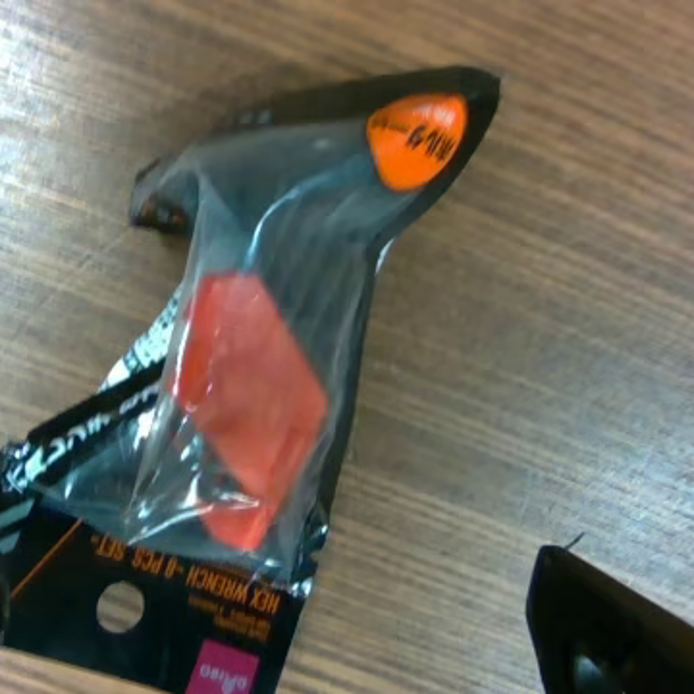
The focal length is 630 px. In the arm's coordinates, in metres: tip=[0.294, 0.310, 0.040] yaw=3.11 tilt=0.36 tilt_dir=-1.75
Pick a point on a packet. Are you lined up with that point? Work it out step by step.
Packet: pixel (160, 494)
Spot straight below the gripper: (260, 516)
Gap right in the image ≈ -0.019 m
Gap up in the image ≈ 0.004 m
Image right, in the arm's axes = (cos(yaw), sin(yaw)) = (cos(3.11), sin(3.11)) = (-1.000, 0.032)
Image up, in the arm's axes = (-sin(yaw), cos(yaw)) = (-0.032, -1.000)
Move = gap right × image right + gap up × image up = -0.019 × (-1.000, 0.032) + 0.004 × (-0.032, -1.000) = (0.019, -0.005) m
New position = tip + move = (0.294, 0.310) + (0.019, -0.005) = (0.313, 0.305) m
Length of the move = √(0.019² + (-0.005)²) = 0.01965 m
Lined up (within 0.02 m)? 0.01965 < 0.02, so yes
